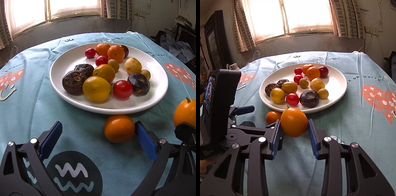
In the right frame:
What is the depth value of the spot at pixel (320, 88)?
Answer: roughly 23.0 cm
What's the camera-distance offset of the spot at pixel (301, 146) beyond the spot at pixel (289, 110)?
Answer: roughly 3.7 cm
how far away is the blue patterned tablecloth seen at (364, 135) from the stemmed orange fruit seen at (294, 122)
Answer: roughly 13.8 cm
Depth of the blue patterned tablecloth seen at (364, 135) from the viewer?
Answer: roughly 12.9 cm
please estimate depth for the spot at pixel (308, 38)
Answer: roughly 89.9 cm
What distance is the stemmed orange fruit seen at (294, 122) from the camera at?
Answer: roughly 10.4 cm
